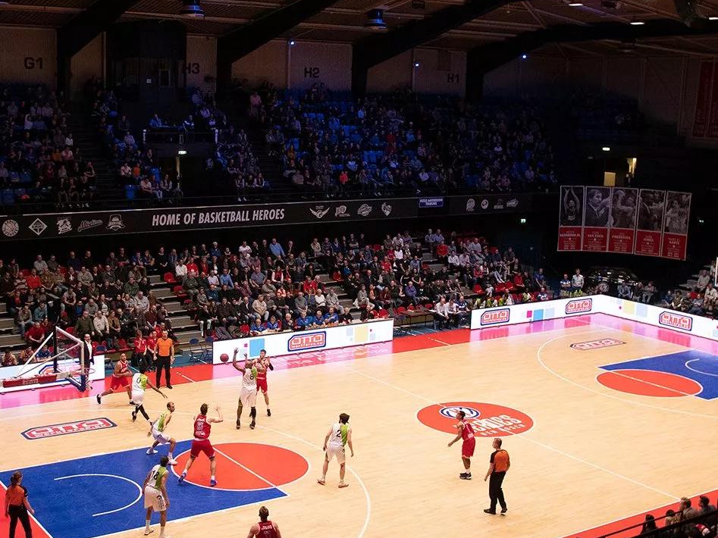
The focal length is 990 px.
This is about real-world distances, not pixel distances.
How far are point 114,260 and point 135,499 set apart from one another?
47.9 ft

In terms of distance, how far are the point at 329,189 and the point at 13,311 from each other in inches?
528

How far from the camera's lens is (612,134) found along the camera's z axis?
153 feet

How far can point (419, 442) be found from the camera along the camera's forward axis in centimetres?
2285

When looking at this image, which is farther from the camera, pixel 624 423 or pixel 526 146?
pixel 526 146

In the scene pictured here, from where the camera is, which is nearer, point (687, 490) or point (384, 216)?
point (687, 490)

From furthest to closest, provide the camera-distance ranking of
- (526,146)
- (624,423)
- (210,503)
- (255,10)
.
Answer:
1. (526,146)
2. (255,10)
3. (624,423)
4. (210,503)

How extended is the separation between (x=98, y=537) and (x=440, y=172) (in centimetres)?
2756

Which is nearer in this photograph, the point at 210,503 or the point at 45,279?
the point at 210,503

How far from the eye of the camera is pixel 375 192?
39.0 meters

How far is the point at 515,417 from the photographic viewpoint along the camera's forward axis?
25.1 metres

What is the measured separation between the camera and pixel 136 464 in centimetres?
2090

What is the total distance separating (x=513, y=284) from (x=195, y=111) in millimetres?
14386

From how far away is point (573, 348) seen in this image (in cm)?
3356

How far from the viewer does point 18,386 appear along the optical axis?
82.5ft

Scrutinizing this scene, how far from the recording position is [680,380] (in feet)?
97.9

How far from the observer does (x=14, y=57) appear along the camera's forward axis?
114 ft

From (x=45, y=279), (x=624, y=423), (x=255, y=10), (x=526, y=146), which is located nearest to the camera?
(x=624, y=423)

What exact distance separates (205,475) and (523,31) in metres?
29.5

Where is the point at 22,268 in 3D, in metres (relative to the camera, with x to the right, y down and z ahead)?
(-10.83, -0.01, 31.55)

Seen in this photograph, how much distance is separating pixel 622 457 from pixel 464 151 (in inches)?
927

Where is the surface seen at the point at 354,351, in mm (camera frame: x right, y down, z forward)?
(-160, 2663, 31972)

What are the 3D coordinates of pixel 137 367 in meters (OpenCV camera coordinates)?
(-6.00, 2.66, 26.71)
